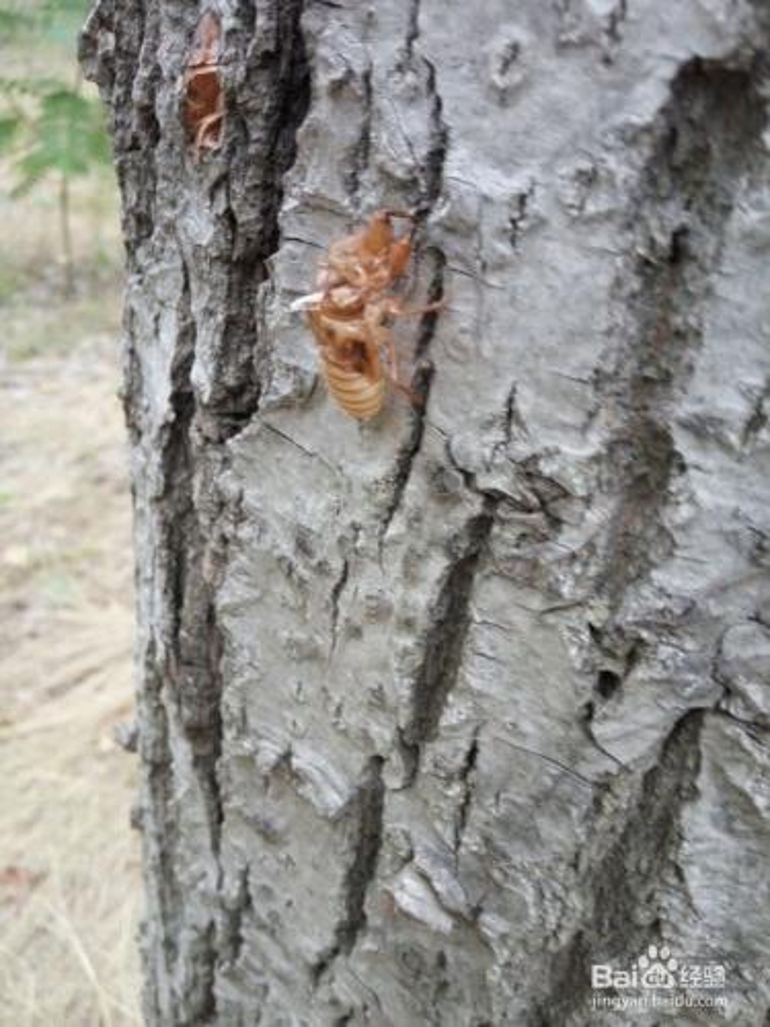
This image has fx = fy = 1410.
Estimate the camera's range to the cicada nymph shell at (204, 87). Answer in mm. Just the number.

238

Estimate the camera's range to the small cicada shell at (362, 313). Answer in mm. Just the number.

223

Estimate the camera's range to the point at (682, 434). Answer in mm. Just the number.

208

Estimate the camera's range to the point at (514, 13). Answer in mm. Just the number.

201

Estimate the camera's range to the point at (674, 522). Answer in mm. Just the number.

212

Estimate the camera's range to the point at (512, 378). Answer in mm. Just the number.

217

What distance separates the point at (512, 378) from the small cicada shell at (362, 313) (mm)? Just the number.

26

